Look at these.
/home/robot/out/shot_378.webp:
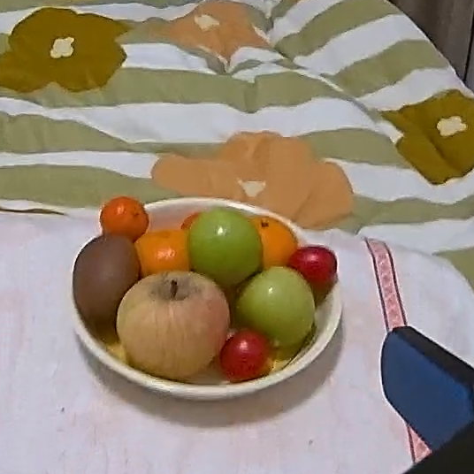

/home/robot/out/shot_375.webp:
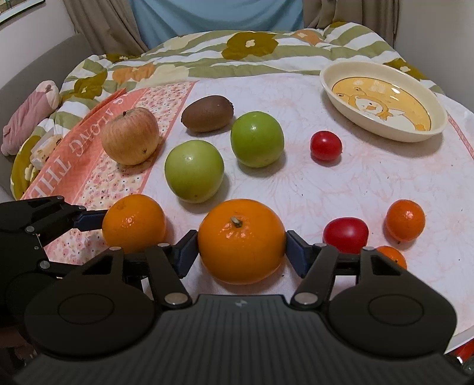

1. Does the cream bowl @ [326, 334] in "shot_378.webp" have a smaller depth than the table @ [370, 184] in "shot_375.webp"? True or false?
false
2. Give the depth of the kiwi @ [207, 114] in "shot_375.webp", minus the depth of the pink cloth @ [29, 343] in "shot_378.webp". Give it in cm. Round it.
-21 cm
